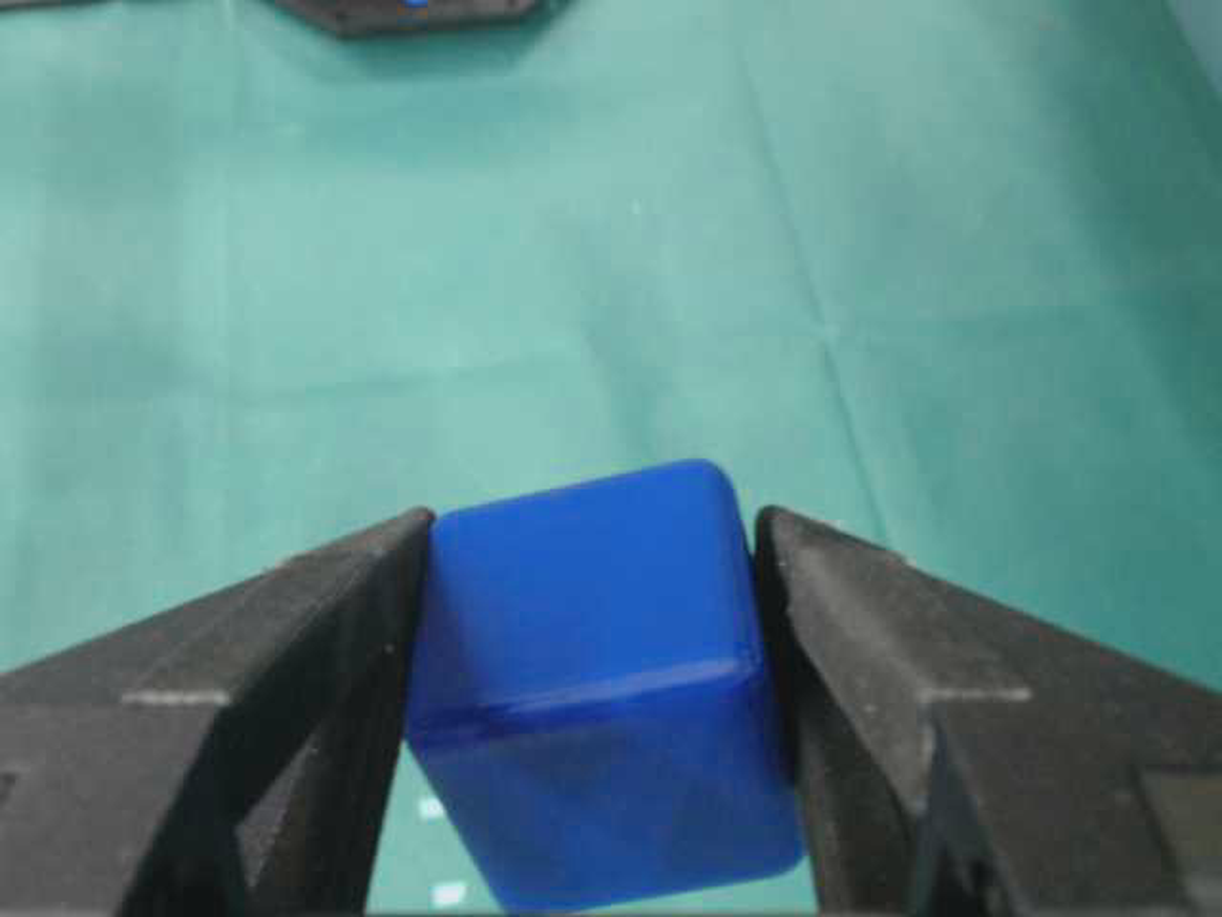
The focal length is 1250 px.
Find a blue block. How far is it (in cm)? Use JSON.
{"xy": [592, 711], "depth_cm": 12.5}
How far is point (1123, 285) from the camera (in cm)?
48.5
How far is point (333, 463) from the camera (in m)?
0.45
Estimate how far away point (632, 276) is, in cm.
48.4
